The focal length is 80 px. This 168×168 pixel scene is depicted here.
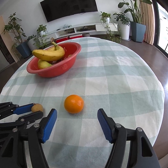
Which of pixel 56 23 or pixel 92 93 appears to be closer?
pixel 92 93

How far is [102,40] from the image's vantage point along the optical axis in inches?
15.87

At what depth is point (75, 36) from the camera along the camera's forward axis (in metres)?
1.794

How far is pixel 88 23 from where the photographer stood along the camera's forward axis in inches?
65.04

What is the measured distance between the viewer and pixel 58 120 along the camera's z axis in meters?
0.143

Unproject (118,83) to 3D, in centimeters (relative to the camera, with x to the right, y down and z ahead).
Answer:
(8.5, -0.2, 18.0)

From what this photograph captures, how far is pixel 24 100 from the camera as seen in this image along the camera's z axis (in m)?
0.193

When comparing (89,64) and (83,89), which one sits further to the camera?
(89,64)

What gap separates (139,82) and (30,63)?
1.142 ft

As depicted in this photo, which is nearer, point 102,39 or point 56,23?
point 102,39

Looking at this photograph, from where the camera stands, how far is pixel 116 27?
1.388 meters

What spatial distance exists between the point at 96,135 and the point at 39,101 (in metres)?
0.164

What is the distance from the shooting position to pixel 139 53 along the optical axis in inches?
45.91

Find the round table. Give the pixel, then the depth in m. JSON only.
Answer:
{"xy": [121, 72], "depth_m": 0.204}

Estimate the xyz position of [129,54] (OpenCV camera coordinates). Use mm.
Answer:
(187, -124, 271)

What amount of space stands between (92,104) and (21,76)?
0.349m

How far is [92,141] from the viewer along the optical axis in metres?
0.108

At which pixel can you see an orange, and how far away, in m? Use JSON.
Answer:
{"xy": [74, 103], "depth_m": 0.134}

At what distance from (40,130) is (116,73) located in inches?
8.32
